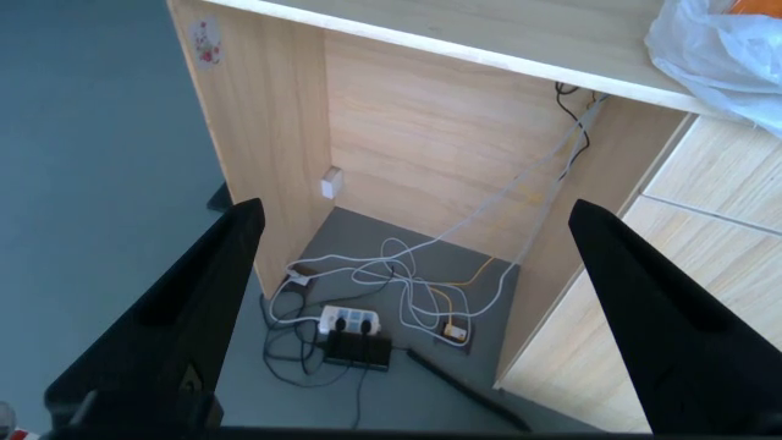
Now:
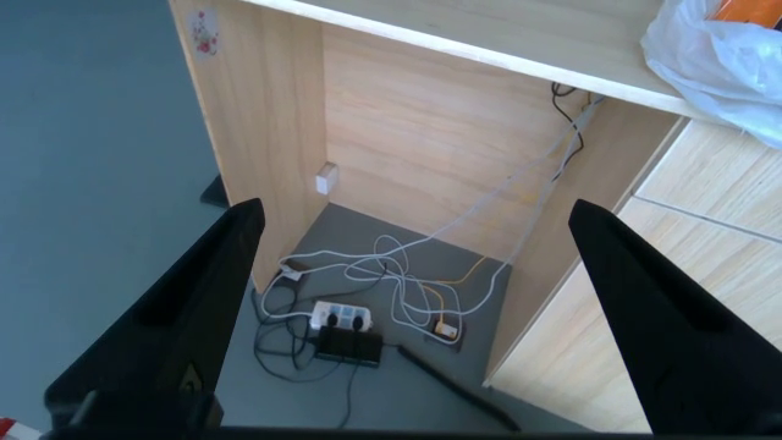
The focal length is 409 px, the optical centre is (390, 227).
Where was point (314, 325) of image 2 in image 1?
[323, 330]
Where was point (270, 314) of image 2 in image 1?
[278, 319]
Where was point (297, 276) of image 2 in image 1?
[305, 281]
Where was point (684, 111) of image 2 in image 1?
[692, 108]
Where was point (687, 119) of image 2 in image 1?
[694, 115]
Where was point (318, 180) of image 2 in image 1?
[323, 184]
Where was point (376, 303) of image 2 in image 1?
[384, 307]
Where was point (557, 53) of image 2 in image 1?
[560, 52]
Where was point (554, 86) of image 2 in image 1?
[557, 85]
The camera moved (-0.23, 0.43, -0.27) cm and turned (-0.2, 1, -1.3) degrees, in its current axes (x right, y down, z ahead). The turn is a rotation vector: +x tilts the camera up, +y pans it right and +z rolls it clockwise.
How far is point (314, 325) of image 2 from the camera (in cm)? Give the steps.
Same point in image 1: (323, 330)
Lens distortion: small
Without the rotation = (323, 330) rotated by (0.2, -1, 1.3) degrees = (313, 327)
Shift in y = 327 - 325 = 2 px, too small to triangulate
Depth ≈ 119.3 cm
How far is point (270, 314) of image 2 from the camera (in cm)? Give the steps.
Same point in image 1: (278, 319)
Lens distortion: small
Without the rotation = (278, 319) rotated by (0.2, -1, 1.3) degrees = (268, 315)
Shift in x = 268 - 270 = -2 px, too small to triangulate
Depth ≈ 123.7 cm
